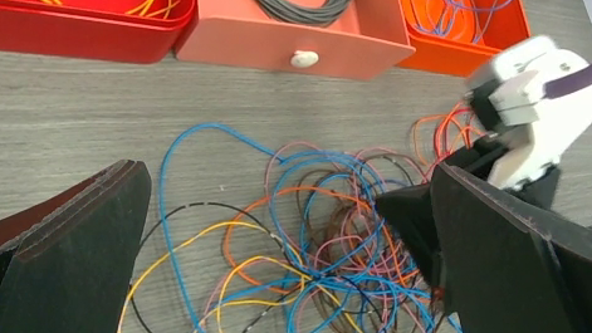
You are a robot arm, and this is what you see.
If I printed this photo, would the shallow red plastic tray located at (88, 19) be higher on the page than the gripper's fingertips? yes
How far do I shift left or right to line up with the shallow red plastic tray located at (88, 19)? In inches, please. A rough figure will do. 5 in left
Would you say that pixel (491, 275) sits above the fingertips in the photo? no
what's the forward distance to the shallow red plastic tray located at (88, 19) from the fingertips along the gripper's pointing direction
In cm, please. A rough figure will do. 15 cm
